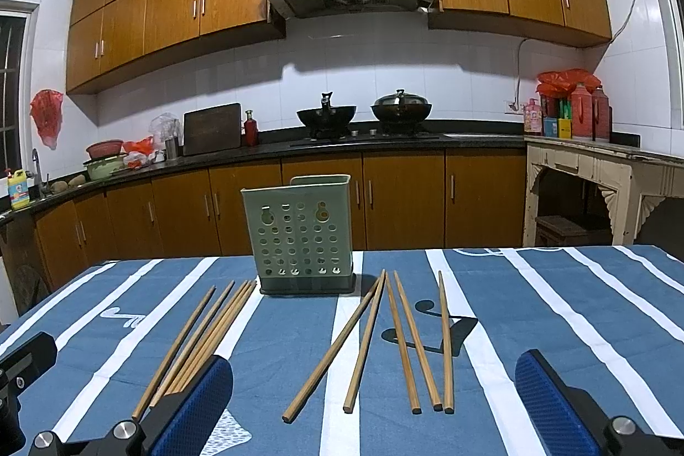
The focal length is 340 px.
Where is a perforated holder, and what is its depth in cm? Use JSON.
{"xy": [299, 224], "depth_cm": 40.8}
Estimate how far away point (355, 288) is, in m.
0.46
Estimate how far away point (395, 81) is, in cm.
188.6
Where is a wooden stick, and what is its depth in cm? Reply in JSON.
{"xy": [417, 338], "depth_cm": 33.3}
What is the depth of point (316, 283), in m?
0.44
